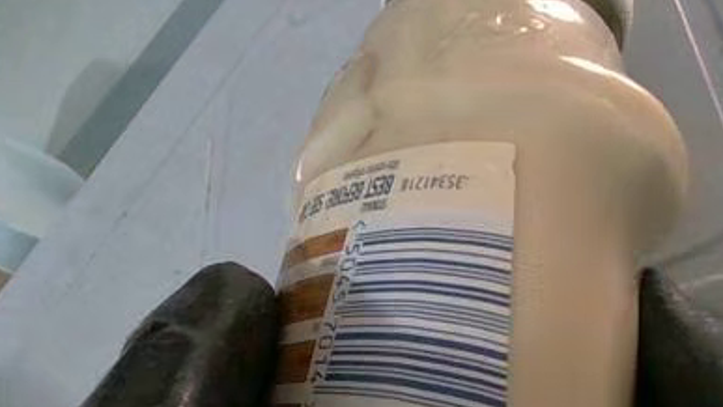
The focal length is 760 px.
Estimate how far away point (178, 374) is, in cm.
7.1
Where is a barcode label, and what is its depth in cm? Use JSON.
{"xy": [425, 307], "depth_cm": 7.6}
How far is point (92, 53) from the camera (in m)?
0.835
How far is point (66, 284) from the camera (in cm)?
18.8
